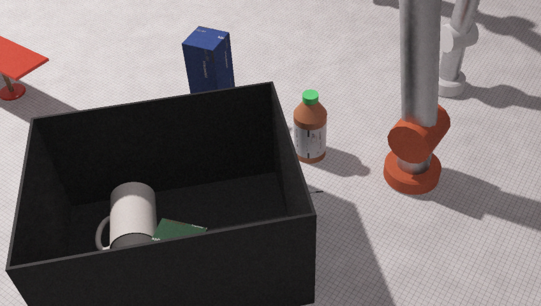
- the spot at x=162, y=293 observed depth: 81 centimetres
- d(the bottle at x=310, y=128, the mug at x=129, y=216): 36 centimetres
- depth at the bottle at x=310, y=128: 107 centimetres
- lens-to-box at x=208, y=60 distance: 109 centimetres
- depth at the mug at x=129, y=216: 95 centimetres
